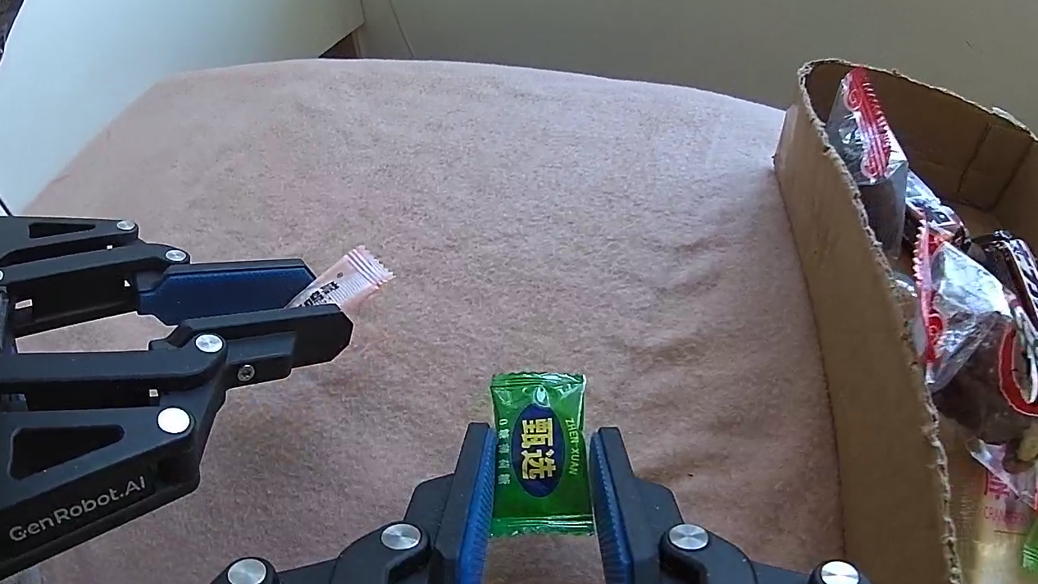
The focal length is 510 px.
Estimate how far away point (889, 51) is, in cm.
48.1
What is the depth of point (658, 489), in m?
0.097
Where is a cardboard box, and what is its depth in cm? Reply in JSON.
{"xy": [913, 492], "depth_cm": 8.3}
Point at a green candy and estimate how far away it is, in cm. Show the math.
Location: (535, 408)
Endpoints: (538, 373), (542, 533)
Size in pixels = sqrt((542 - 538)^2 + (533 - 373)^2) = 160 px
True size ≈ 4.0 cm
Depth = focal length * true size / size in pixels = 510 * 4.0 / 160 = 12.8 cm
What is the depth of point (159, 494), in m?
0.075
